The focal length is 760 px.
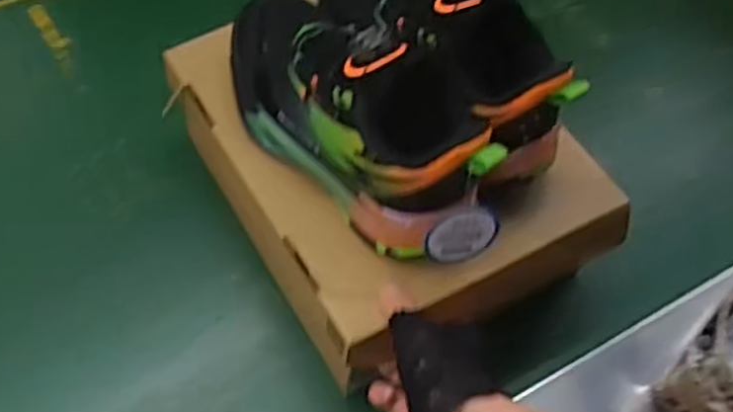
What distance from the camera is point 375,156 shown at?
1.554ft

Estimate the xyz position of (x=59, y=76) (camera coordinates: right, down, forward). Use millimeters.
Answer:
(-310, -131, 747)

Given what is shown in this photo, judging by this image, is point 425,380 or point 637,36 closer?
point 425,380

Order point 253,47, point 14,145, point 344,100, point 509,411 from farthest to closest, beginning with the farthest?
point 14,145, point 253,47, point 344,100, point 509,411

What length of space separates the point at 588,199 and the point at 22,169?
514 millimetres

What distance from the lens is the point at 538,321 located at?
0.74 m

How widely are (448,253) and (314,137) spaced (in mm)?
118

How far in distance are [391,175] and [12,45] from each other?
490mm

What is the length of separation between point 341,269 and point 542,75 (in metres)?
0.18

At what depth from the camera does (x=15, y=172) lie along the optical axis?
0.71 metres

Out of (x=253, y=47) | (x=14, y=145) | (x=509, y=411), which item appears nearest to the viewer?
(x=509, y=411)

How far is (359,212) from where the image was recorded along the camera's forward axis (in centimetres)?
53.5

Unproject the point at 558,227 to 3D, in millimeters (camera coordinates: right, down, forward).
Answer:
(136, 16, 562)

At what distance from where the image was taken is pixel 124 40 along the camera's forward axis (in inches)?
30.12

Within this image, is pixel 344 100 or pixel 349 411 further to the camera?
pixel 349 411

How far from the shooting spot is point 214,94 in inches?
23.32

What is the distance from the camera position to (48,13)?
2.536 ft

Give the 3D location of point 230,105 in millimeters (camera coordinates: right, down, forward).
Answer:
(-106, -78, 587)

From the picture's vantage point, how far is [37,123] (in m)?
0.73

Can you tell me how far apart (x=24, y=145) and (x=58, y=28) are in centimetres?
13.3

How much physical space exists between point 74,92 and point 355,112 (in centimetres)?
39.6

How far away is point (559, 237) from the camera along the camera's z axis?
56.3 cm

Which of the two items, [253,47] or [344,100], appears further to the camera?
[253,47]
